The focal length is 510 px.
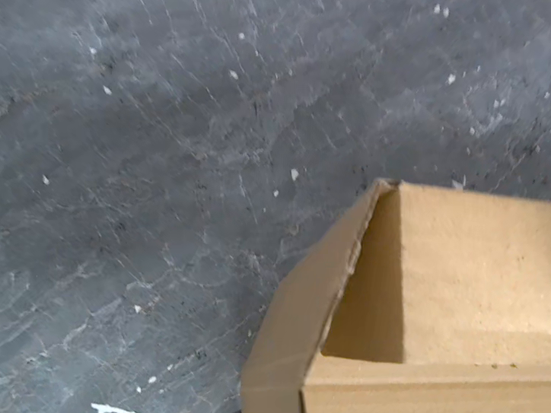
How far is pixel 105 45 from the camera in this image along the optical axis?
12.28 inches

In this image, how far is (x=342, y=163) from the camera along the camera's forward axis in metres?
0.318

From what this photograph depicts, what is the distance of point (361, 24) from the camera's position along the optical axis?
350mm

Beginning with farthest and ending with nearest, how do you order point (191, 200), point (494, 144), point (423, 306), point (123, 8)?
point (494, 144)
point (123, 8)
point (191, 200)
point (423, 306)

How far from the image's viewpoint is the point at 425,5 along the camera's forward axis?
0.365 meters

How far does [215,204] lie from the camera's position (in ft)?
0.975

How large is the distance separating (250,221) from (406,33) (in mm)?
172

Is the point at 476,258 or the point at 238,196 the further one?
the point at 238,196

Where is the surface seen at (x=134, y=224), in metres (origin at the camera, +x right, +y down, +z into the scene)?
(-0.073, 0.009, 0.286)

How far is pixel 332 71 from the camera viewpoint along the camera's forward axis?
1.099 feet

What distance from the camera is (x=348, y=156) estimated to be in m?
0.321

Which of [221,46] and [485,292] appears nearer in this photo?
[485,292]

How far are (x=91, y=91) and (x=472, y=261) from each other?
23.8 cm

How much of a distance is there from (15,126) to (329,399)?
0.215m

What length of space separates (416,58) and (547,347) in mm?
252

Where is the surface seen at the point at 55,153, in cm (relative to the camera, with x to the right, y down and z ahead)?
(-11.4, -2.6, 29.0)

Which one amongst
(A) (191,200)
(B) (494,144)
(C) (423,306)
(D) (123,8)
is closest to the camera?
(C) (423,306)

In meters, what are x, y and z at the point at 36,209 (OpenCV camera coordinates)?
(-0.120, 0.002, 0.280)

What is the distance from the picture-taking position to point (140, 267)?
0.281m

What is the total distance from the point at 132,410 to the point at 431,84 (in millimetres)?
263

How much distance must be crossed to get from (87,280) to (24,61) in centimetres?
11.9

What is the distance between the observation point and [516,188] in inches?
13.25

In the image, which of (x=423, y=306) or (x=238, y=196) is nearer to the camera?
(x=423, y=306)
